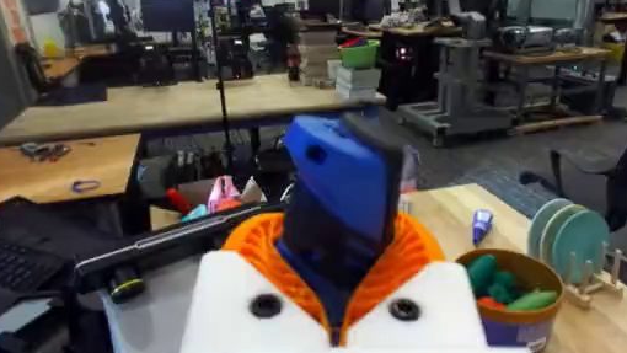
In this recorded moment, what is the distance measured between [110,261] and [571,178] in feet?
6.427

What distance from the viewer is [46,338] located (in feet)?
1.138

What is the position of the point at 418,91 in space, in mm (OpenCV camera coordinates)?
(1144, -923, 4877)

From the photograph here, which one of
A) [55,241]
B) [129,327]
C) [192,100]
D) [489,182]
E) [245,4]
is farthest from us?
[245,4]

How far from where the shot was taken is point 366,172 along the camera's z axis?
15.6 cm

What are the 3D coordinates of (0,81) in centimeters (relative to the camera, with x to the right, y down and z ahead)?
(-175.9, -53.3, 257.9)

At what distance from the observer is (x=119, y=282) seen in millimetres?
250

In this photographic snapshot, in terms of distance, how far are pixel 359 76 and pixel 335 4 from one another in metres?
3.698

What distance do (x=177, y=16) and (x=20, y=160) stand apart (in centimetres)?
376.7

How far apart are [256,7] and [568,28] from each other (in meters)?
3.369

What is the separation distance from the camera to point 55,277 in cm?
72.5

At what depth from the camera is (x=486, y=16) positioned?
4.448 m

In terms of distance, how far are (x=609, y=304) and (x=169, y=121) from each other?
1.824m

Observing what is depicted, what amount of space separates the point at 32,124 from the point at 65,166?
0.705 metres

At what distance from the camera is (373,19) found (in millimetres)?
5630

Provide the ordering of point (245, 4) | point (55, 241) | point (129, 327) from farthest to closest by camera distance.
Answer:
point (245, 4)
point (55, 241)
point (129, 327)

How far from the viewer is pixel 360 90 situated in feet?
7.568

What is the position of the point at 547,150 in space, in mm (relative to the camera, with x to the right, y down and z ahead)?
(1912, -211, 3624)

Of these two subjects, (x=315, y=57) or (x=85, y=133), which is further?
(x=315, y=57)

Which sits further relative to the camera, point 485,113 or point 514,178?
point 485,113

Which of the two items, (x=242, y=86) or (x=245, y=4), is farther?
(x=245, y=4)

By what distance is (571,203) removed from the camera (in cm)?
70.6

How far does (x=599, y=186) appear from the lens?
1671mm
